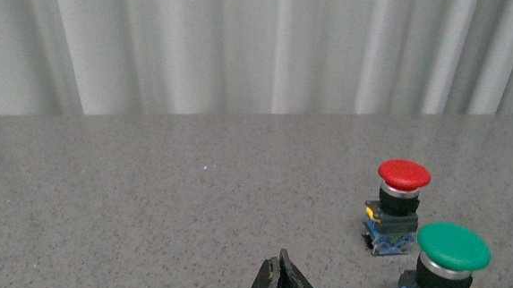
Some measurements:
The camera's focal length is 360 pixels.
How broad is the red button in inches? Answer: 1.4 inches
